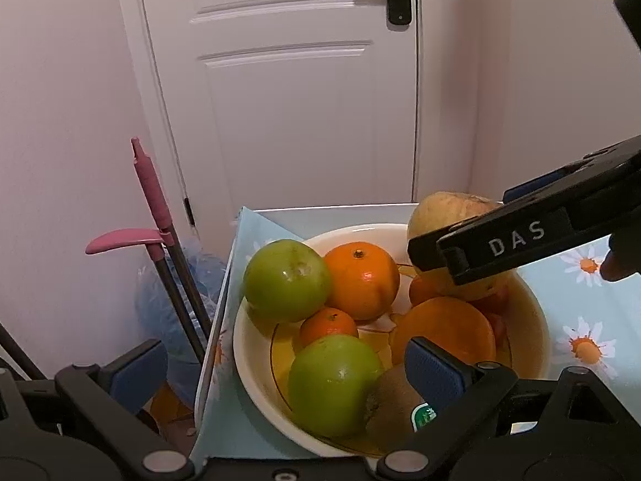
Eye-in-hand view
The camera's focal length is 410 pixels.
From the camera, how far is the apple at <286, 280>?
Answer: I'd estimate 234 mm.
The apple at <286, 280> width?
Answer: Roughly 52 mm.
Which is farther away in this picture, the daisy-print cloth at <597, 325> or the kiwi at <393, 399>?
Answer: My answer is the daisy-print cloth.
